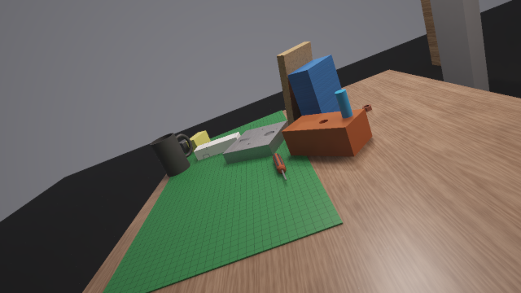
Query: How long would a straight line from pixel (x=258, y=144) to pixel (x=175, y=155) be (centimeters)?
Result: approx. 24.6 centimetres
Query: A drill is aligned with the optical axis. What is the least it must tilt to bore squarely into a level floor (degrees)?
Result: approx. 71 deg
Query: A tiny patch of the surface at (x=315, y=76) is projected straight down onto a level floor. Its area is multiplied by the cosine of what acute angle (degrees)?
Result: approx. 90 deg
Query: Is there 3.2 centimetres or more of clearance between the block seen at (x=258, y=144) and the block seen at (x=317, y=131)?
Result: yes
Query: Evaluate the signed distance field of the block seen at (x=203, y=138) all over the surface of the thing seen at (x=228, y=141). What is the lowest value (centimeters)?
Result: approx. 6.4 centimetres
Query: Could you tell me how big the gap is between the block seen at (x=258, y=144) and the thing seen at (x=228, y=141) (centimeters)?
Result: approx. 1.1 centimetres
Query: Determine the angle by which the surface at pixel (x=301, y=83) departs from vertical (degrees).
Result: approx. 0 deg
